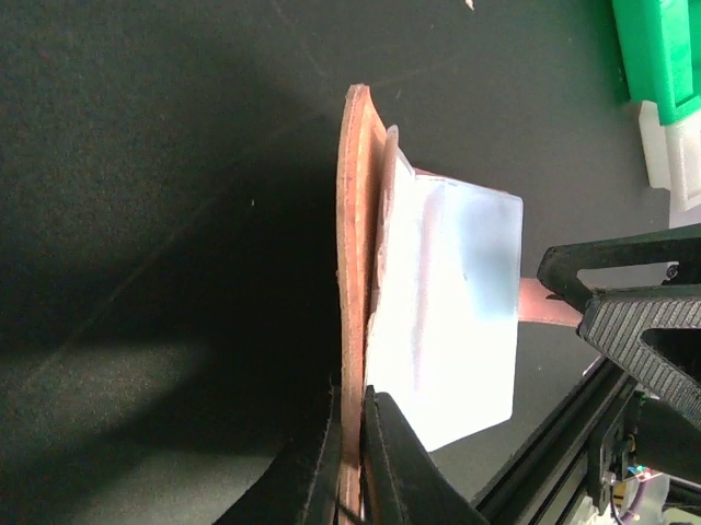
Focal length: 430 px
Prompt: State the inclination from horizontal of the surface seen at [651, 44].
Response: 57°

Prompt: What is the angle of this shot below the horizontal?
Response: 45°

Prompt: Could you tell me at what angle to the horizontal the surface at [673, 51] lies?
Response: 34°

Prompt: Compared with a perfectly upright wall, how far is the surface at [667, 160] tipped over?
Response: 45°

